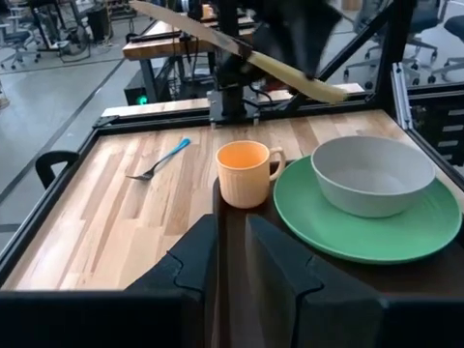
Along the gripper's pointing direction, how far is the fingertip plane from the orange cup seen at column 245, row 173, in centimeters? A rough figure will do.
35 centimeters.
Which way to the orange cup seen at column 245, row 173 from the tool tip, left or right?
Right.
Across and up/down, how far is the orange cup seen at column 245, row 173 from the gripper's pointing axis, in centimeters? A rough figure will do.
5 centimeters to the right / 10 centimeters down.
